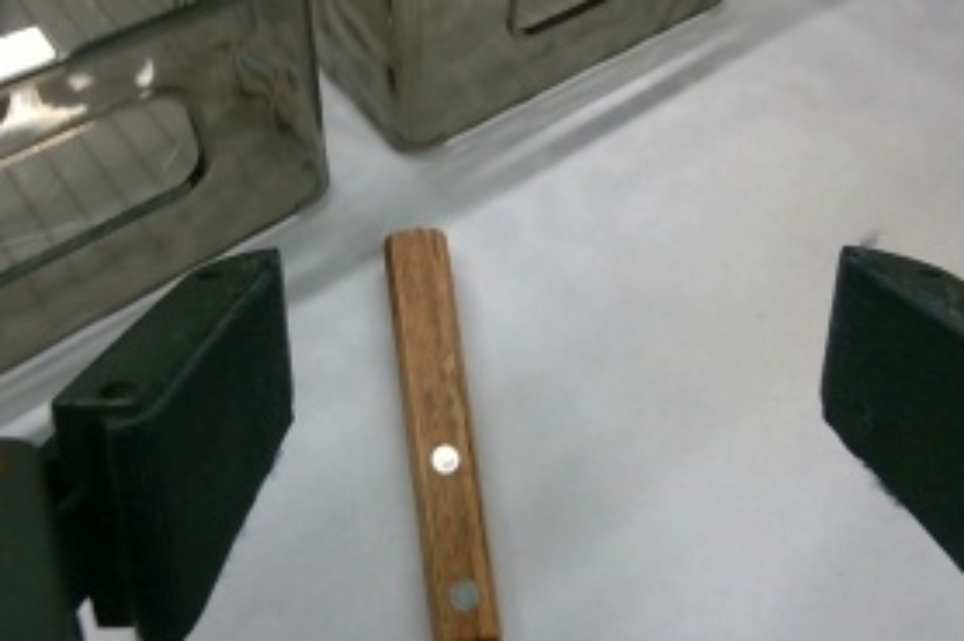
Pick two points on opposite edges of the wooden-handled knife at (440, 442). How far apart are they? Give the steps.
Real span ~ 1.3 cm
Opposite edges: (410, 447), (469, 439)
Span in pixels = sqrt((469 - 410)**2 + (447 - 439)**2) = 60 px
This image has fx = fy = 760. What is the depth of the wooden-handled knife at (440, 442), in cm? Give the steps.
Depth = focal length * real span / span in pixels = 760 * 1.3 / 60 = 16.5 cm
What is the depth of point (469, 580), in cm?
15.0
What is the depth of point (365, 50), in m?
0.209
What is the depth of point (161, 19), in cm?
14.0
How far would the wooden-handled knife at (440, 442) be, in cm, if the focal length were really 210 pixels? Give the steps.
Depth = focal length * real span / span in pixels = 210 * 1.3 / 60 = 4.5 cm
